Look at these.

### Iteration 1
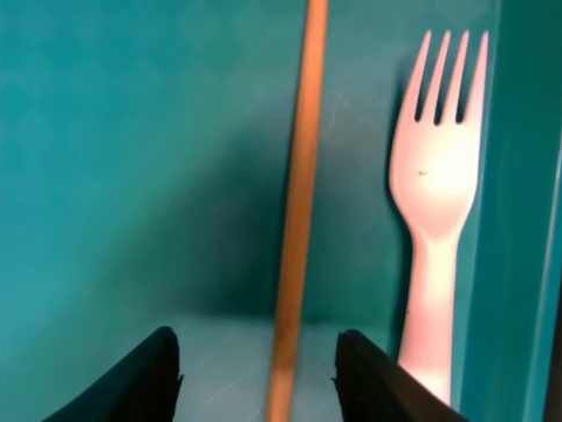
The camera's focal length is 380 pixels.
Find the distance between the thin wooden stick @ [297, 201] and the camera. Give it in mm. ~118 millimetres

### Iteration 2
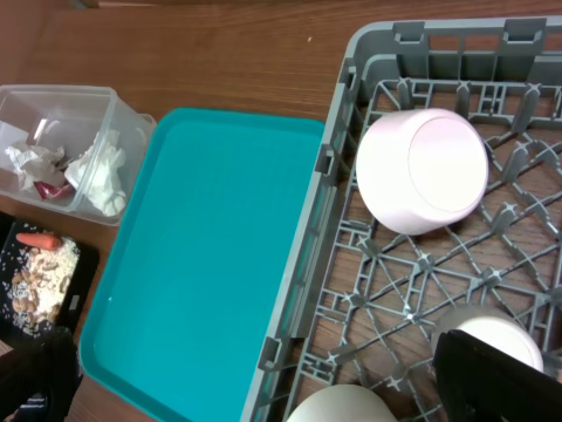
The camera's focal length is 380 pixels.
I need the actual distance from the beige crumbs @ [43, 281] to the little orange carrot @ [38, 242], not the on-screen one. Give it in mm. ~68 millimetres
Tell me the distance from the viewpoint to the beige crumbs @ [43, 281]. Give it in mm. ~602 millimetres
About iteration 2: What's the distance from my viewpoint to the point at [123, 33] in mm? ~713 millimetres
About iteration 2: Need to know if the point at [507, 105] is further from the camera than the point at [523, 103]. yep
